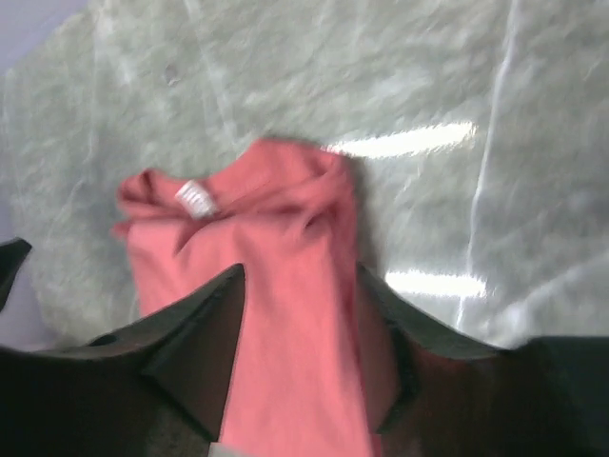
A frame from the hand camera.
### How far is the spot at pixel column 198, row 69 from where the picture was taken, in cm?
The camera is 27.6 centimetres from the spot at pixel column 198, row 69.

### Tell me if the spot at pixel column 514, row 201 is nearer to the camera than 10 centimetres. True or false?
false

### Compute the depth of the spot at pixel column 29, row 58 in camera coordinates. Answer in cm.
Roughly 42.7 centimetres from the viewpoint.

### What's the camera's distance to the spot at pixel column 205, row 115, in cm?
Looks like 28.5 centimetres.

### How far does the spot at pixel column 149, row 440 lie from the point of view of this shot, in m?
0.068 metres.

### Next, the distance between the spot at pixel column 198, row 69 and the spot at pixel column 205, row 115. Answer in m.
Somewhere around 0.034 metres.

